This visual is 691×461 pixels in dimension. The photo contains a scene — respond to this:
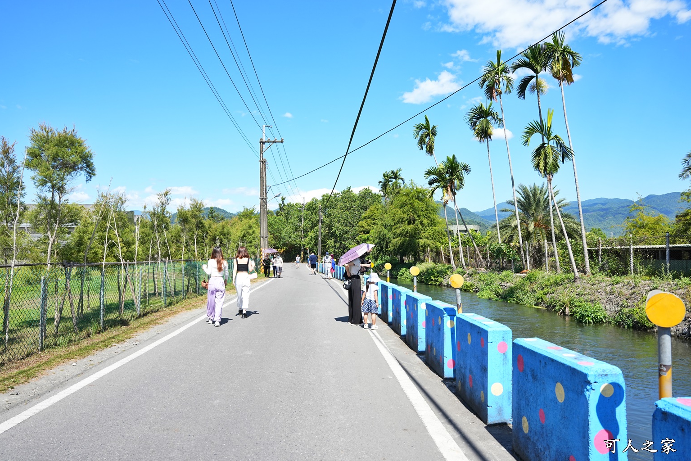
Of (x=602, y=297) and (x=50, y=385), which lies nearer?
(x=50, y=385)

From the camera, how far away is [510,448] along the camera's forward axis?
155 inches

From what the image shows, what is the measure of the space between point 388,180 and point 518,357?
76686mm

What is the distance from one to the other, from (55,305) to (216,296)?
330 centimetres

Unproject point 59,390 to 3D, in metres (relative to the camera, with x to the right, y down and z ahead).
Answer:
(-3.45, 1.93, 5.49)

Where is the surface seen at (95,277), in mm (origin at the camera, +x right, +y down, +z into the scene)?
(-5548, 1033, 10059)

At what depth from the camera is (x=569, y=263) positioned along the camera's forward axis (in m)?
30.0

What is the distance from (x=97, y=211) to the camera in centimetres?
1835

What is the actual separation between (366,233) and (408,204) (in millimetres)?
30720

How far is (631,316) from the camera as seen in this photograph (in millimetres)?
16613

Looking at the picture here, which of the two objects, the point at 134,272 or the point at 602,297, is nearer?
the point at 134,272

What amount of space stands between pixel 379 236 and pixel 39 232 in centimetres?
3871

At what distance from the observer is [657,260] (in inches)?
827

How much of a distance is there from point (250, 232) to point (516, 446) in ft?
256

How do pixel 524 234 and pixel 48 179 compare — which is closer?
pixel 48 179

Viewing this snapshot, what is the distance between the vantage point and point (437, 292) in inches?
1222

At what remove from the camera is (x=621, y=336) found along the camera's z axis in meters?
14.8

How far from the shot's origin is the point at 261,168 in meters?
33.1

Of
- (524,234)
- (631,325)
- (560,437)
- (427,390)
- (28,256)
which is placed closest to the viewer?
(560,437)

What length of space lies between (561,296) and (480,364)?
61.8 feet

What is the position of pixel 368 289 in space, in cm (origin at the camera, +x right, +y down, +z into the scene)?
(52, 136, 1051)

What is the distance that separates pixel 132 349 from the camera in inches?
309

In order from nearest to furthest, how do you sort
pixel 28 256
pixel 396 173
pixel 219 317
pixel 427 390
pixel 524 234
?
pixel 427 390
pixel 219 317
pixel 28 256
pixel 524 234
pixel 396 173
